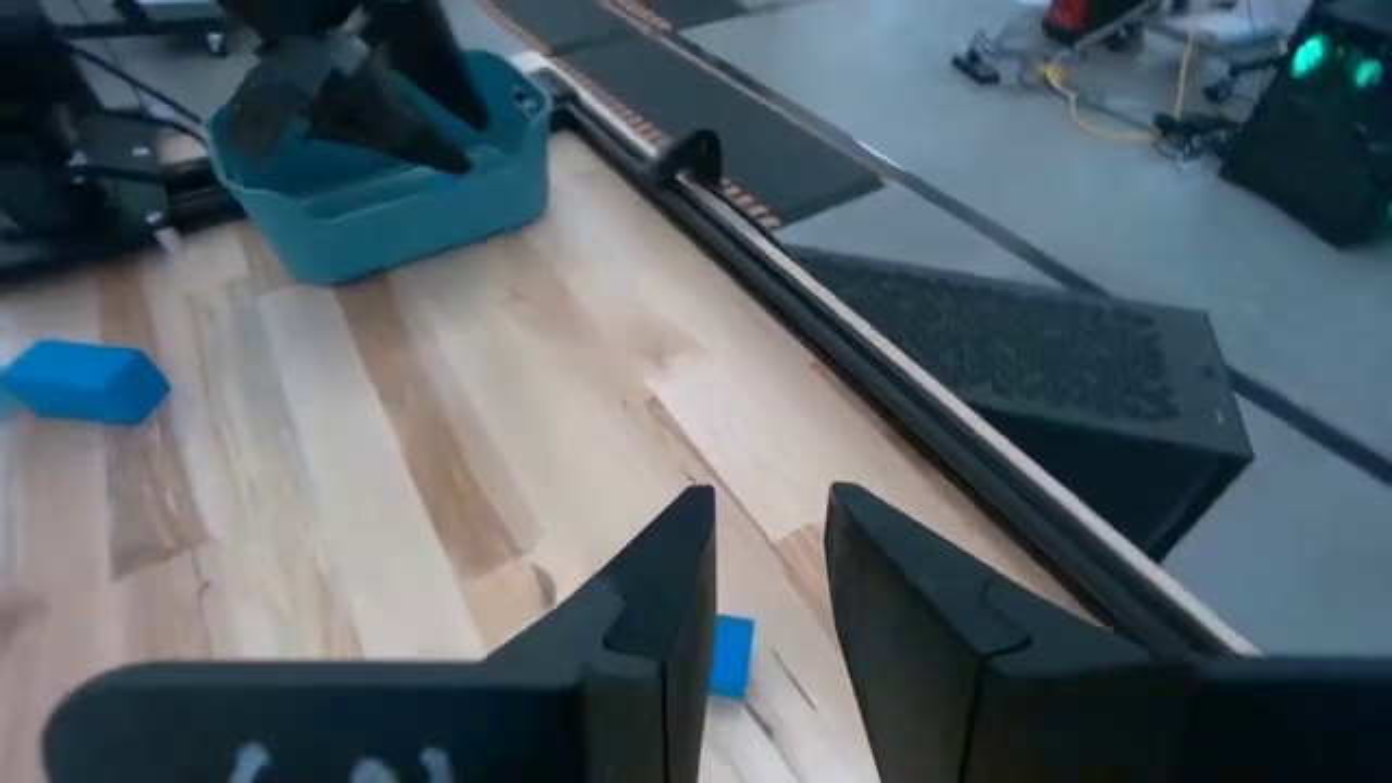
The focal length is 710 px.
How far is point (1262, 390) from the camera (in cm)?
157.4
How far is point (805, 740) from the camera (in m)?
0.270
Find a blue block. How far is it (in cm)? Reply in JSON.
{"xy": [79, 381], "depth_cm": 36.3}
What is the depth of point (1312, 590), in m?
1.236
